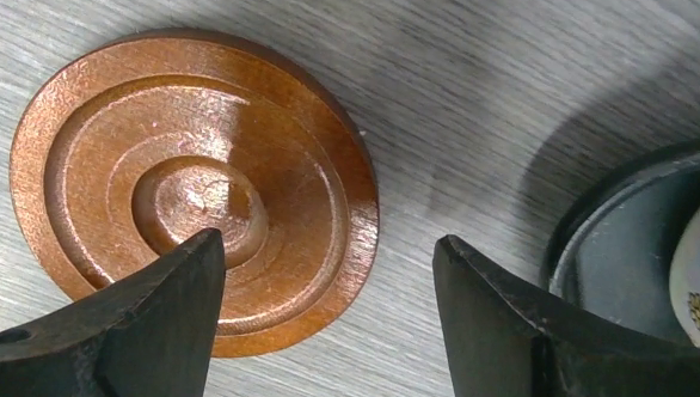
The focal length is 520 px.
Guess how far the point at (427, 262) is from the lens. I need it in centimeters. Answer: About 17.0 cm.
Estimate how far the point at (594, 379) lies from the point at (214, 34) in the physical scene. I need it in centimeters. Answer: roughly 11.5 cm
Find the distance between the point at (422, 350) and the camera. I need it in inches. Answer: It's roughly 7.5 in from the lens.
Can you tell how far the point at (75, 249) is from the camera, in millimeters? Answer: That's 160 mm.
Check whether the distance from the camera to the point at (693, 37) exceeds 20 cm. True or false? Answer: false
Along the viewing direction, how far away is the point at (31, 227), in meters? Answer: Maybe 0.155 m.
